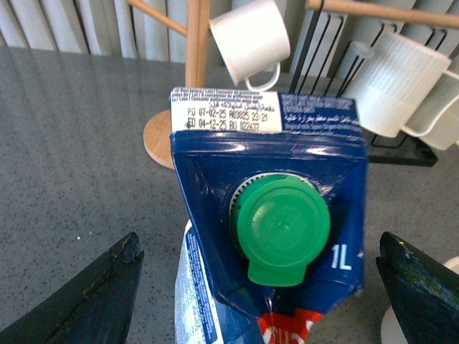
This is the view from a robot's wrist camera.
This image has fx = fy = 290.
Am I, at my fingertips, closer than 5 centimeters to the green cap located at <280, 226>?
Yes.
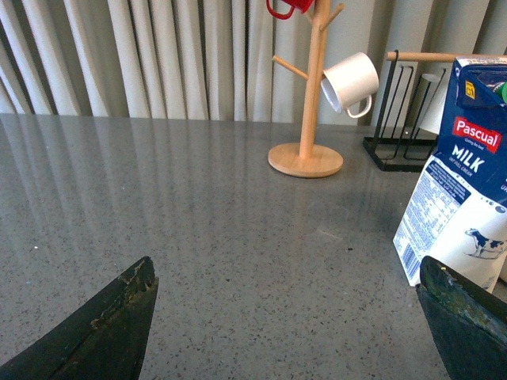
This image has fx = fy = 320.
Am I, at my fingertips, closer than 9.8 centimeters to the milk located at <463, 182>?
No.
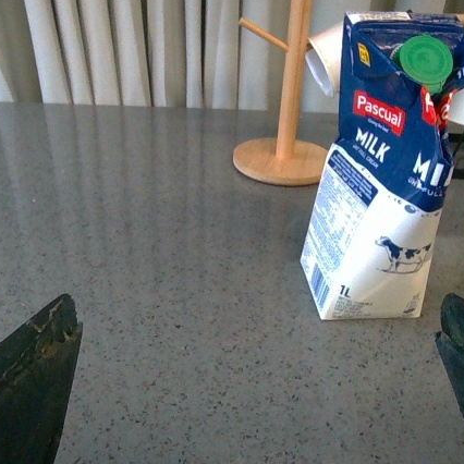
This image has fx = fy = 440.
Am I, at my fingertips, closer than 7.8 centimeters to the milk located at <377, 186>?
No.
